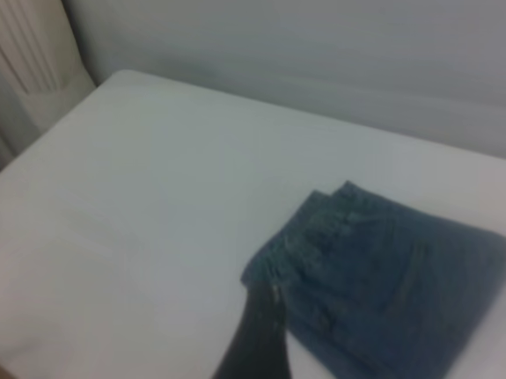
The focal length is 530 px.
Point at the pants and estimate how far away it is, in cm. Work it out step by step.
Location: (382, 291)
Opposite edges: (259, 251), (475, 326)
Apparent span = √((475 − 259)² + (326 − 251)²) = 229 px
Physical span ≈ 27.4 cm
Depth = focal length × physical span / apparent span = 530 × 27.4 / 229 = 63.4 cm
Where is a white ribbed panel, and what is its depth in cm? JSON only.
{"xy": [3, 44], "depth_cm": 113.8}
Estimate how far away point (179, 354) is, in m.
0.67
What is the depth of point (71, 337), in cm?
73.1
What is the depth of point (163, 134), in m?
1.01
